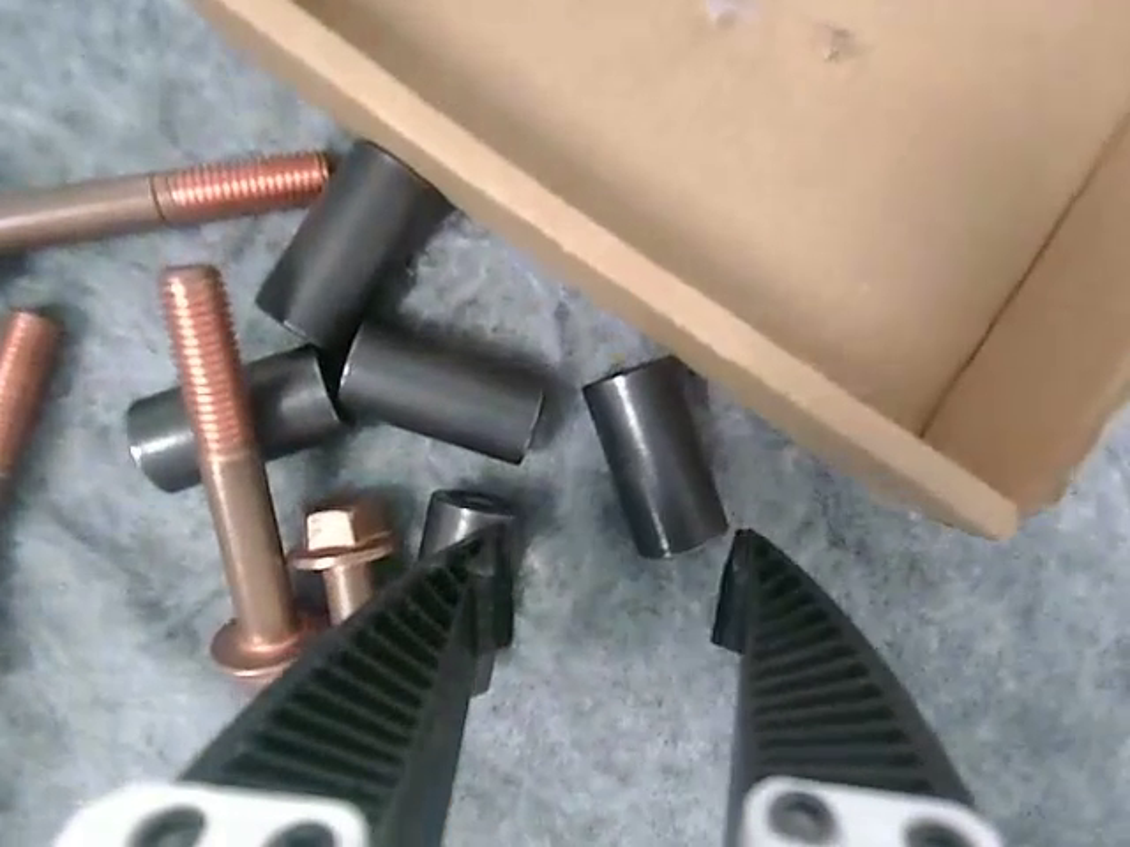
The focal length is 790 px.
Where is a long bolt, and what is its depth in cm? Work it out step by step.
Position in the image: (210, 442)
Edges: (207, 265), (264, 671)
Size in pixels = √((264 - 207)² + (671 - 265)²) = 410 px
Real size ≈ 7.0 cm
Depth = focal length · real size / size in pixels = 790 · 7.0 / 410 = 13.5 cm
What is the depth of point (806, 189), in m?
0.166
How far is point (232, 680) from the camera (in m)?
0.154
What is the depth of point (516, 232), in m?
0.131
